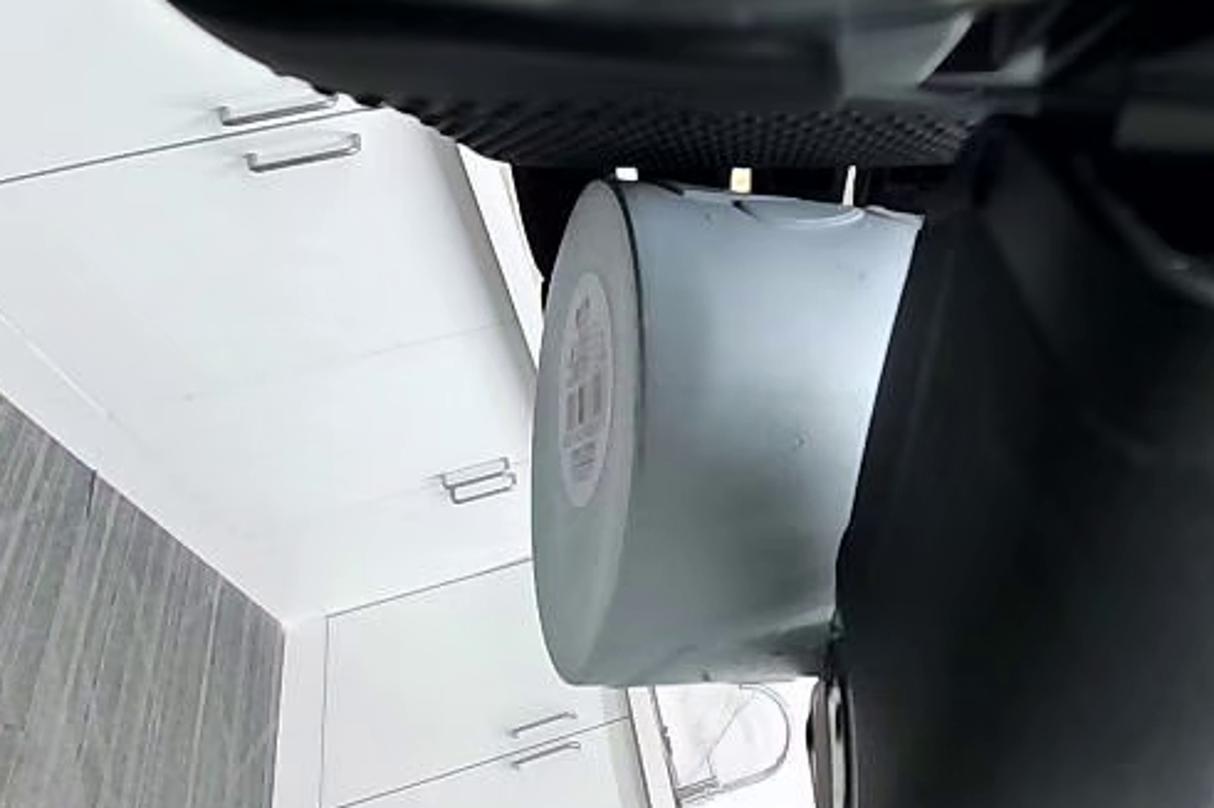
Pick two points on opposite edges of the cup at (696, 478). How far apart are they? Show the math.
Physical size ≈ 6.3 cm
Endpoints: (662, 686), (743, 198)
Size in the image = √((743 - 662)² + (686 - 198)²) = 495 px
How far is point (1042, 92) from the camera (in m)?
0.054
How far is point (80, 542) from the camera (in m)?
1.178
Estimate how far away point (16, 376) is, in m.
1.043
